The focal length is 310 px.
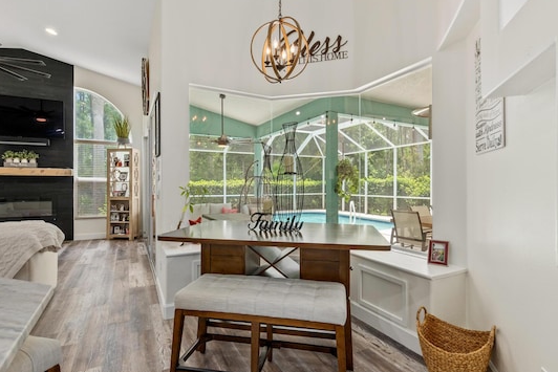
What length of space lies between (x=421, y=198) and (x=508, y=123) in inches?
48.5

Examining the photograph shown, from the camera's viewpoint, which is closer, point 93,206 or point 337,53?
point 337,53

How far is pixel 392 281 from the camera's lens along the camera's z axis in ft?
8.76

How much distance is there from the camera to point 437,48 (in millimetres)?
2673

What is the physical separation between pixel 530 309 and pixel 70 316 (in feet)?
12.4

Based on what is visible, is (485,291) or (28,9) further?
(28,9)

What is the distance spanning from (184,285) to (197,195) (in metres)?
1.05

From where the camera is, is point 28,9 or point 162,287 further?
point 28,9

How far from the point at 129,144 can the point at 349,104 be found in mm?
6119

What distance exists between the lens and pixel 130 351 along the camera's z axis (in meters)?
2.49

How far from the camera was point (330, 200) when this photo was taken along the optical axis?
3924 mm

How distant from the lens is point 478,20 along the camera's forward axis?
2241mm

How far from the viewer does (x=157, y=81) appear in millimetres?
3873

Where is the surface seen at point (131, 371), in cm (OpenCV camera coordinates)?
(-104, 132, 220)

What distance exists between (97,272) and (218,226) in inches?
128

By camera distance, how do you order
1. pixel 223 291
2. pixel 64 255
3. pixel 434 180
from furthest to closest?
pixel 64 255, pixel 434 180, pixel 223 291

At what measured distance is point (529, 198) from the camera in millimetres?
1672

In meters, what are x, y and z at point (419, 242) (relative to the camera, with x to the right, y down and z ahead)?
(1.35, 0.55, 3.00)

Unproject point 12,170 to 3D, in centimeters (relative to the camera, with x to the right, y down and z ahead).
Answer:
(-548, -32, 649)

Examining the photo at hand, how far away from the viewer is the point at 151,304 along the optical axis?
3.51m

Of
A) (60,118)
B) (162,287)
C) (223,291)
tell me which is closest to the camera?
(223,291)

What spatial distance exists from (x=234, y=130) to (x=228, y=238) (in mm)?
2275

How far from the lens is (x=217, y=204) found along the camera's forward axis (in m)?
3.96
